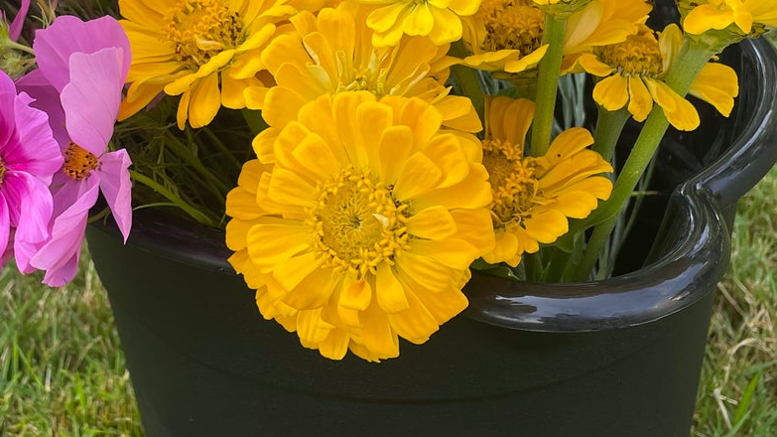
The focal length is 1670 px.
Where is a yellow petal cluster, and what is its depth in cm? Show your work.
Location: (361, 222)
Edge pixels: (289, 328), (438, 113)
Size in pixels = √((438 − 289)² + (328 − 113)²) = 262 px
Real size ≈ 8.5 cm
Depth = focal length × real size / size in pixels = 1670 × 8.5 / 262 = 54.2 cm
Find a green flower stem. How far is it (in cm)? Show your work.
Location: (637, 161)
Edge pixels: (572, 282), (702, 39)
Size in pixels = √((702 − 572)² + (282 − 39)²) = 276 px
Real size ≈ 10.4 cm
Depth = focal length × real size / size in pixels = 1670 × 10.4 / 276 = 62.9 cm
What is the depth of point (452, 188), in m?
0.541
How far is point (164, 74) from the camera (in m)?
0.599
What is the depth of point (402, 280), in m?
0.543
